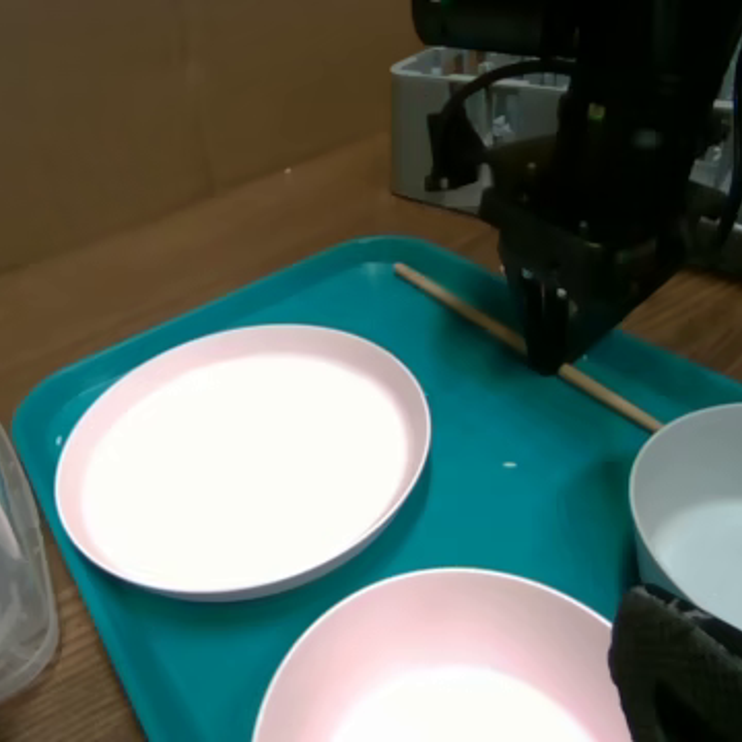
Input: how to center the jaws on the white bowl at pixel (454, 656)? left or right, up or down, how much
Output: right 5.5 cm, then down 11.4 cm
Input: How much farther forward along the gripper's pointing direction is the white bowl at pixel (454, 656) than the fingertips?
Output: 9.1 cm
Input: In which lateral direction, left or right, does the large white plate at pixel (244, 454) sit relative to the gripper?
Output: left
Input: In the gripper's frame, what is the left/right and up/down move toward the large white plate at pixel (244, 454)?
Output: left 2.6 cm, then down 11.8 cm
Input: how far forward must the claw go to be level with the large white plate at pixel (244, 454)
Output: 22.2 cm
